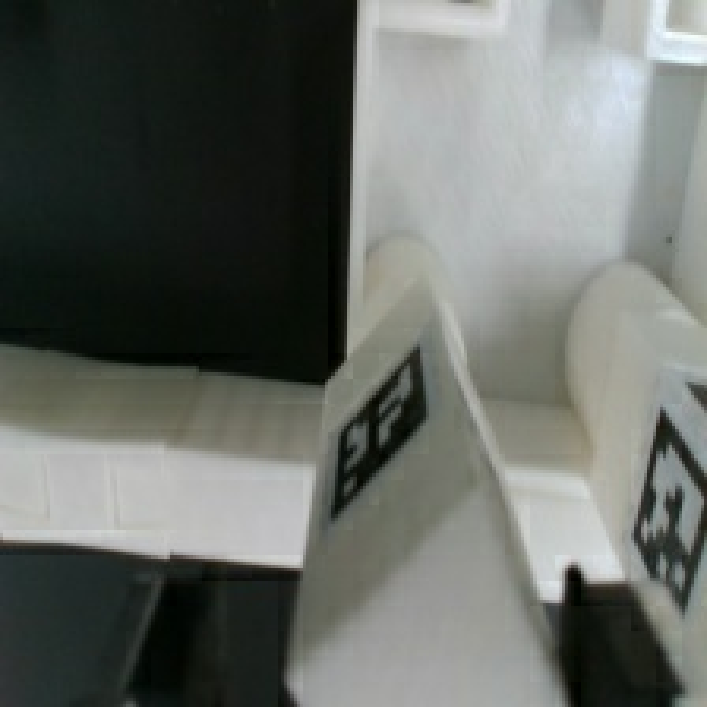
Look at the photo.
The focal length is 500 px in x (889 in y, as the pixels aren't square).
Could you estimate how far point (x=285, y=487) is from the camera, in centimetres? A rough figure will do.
14

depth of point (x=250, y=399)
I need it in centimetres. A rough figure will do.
16

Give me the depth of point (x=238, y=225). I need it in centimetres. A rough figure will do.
15

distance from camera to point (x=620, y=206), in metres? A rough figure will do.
0.15

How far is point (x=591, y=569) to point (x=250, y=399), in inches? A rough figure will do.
4

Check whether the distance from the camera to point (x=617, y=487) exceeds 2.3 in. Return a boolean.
True

